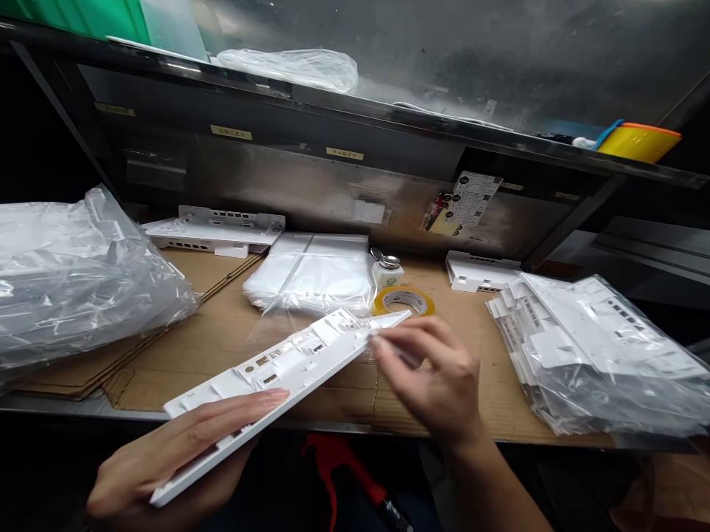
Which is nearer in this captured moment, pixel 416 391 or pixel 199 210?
pixel 416 391

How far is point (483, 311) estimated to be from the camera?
18.21 inches

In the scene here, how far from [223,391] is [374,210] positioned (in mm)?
494

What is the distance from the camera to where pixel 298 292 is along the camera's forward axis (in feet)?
1.388

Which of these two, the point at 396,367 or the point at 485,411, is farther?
the point at 485,411

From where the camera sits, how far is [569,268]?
0.710 m

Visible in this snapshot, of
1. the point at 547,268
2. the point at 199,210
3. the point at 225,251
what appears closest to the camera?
the point at 225,251

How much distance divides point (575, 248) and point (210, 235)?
104.2cm

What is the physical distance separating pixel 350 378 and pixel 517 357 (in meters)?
0.281

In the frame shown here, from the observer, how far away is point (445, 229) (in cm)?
58.2

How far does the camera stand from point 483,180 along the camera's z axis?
1.542 ft

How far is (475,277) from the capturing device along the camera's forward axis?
0.519 m

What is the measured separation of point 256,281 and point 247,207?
40.5 centimetres

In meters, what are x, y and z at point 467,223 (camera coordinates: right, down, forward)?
(0.289, -0.146, 0.556)

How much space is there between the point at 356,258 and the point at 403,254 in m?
0.203

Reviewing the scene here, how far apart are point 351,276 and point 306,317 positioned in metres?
0.128

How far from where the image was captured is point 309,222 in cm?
62.9

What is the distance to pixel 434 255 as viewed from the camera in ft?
2.118

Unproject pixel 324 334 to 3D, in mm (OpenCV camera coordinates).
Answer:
(-41, 129, 341)

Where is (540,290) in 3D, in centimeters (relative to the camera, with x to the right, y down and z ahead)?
(32.2, 5.6, 35.1)

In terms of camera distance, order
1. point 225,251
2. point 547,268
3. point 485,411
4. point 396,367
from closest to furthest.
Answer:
point 396,367, point 485,411, point 225,251, point 547,268

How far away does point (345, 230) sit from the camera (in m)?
0.621

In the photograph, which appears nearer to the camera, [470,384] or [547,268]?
[470,384]
